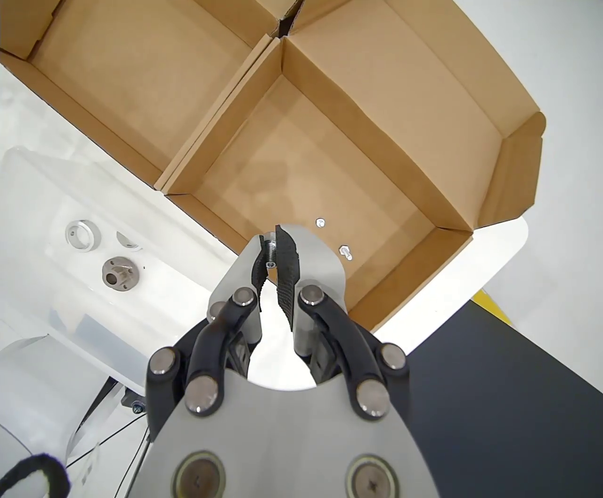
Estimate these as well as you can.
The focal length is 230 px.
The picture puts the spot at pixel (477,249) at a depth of 336 millimetres.
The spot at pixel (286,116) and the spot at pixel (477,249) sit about 354 millimetres from each other.
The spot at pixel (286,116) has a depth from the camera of 298 millimetres.
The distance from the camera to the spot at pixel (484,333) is 810 millimetres.
